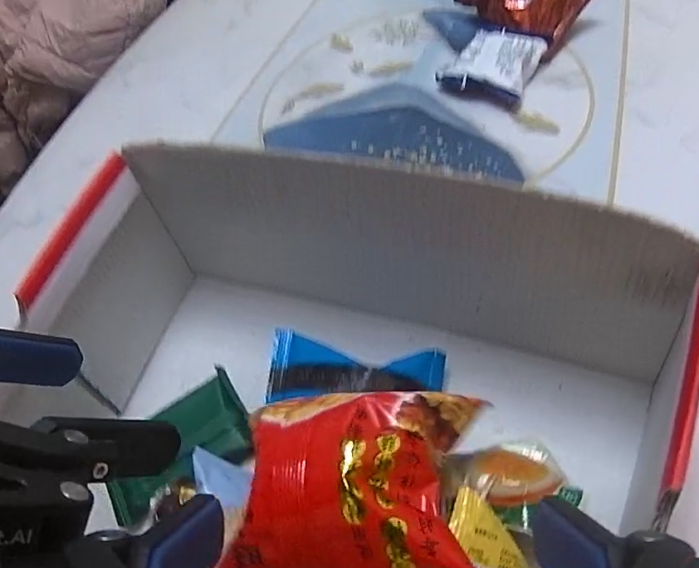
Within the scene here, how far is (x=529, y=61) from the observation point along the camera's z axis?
422 mm

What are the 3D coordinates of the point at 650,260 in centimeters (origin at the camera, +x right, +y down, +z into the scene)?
(11.2, -1.1, 21.3)

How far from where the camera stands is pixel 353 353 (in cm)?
32.4

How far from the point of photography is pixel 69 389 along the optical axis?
293 mm

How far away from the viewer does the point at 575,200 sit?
0.212 m

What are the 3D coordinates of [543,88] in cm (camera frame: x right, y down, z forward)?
(13.9, -14.6, 42.3)

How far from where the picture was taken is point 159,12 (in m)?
1.043

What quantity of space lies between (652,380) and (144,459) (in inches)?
9.13

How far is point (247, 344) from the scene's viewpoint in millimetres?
343

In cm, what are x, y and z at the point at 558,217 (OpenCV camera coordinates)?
(7.8, -2.6, 22.3)

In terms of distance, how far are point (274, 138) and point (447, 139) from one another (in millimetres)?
128

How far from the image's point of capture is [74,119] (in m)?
0.545

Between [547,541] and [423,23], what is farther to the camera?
[423,23]

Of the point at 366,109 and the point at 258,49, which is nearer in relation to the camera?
the point at 366,109

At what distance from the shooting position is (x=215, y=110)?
1.607ft

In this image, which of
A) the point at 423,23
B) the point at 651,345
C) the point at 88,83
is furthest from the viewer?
the point at 88,83

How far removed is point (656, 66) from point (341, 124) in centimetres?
24.8

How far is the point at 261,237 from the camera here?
319 millimetres

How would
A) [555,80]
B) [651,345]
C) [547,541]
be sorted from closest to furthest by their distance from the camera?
[547,541], [651,345], [555,80]

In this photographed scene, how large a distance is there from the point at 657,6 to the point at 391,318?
1.311 ft

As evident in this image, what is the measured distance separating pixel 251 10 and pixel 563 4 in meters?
0.310

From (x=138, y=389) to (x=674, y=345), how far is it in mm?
284

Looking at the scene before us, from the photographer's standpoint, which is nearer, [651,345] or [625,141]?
[651,345]
